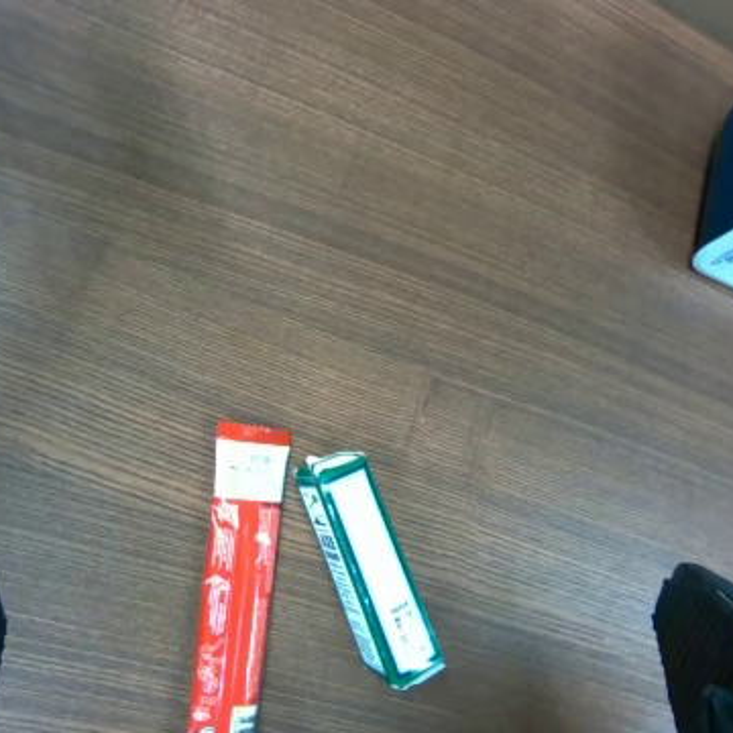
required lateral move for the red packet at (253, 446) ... left
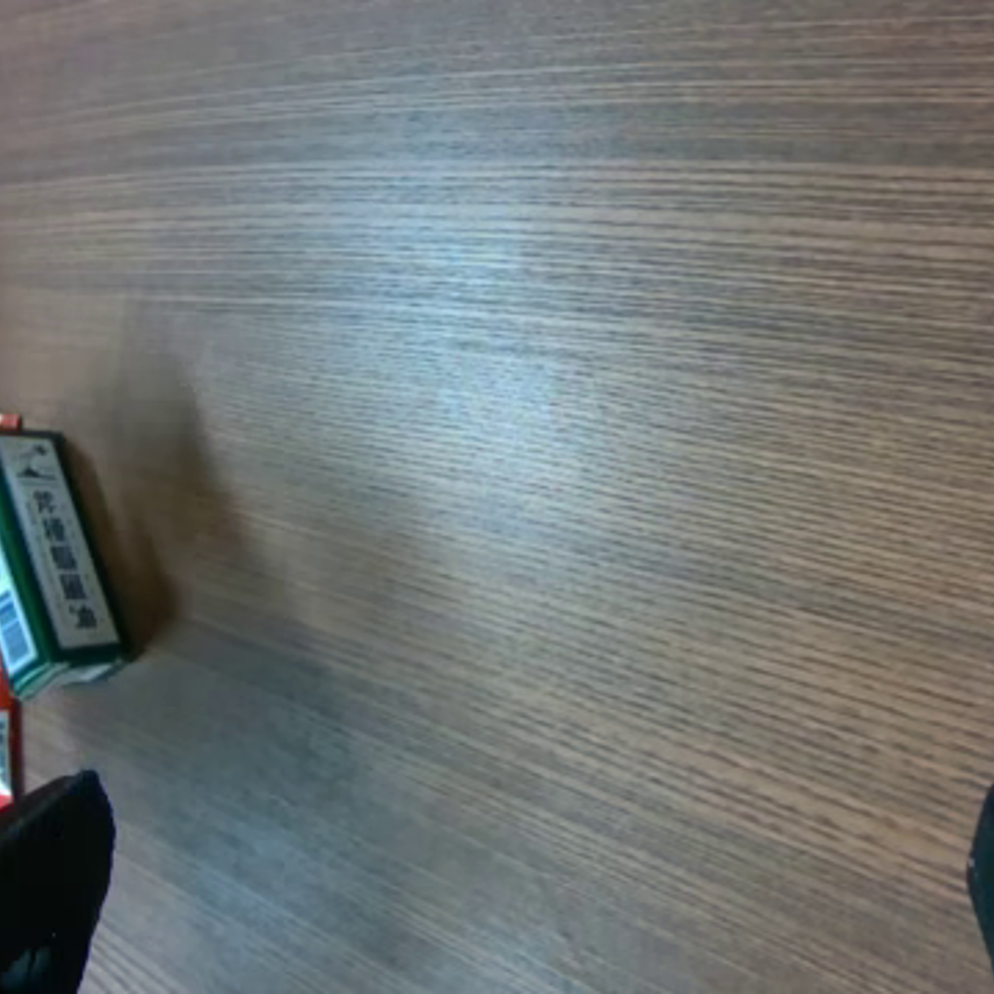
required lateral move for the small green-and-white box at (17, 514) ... left
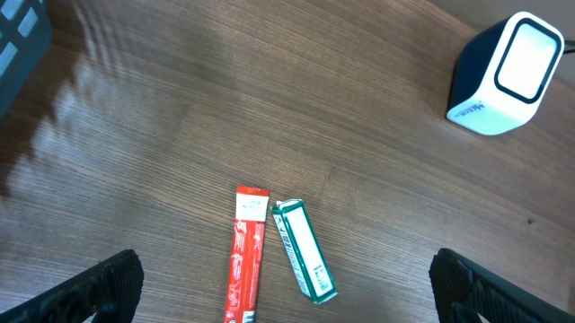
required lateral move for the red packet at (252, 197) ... left
